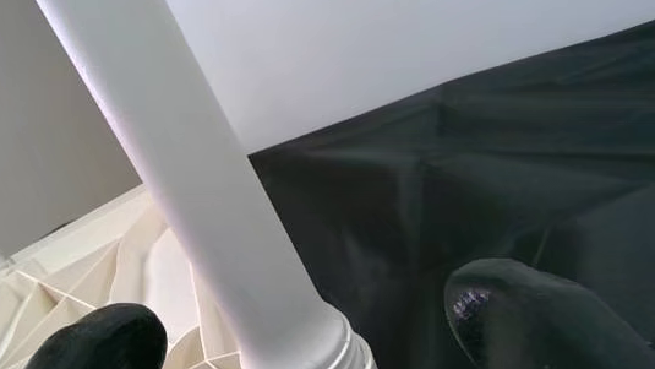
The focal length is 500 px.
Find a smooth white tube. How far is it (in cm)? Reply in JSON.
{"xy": [109, 16], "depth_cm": 14.9}
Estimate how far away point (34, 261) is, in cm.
52.7
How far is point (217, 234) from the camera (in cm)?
17.9
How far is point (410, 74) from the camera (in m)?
0.635
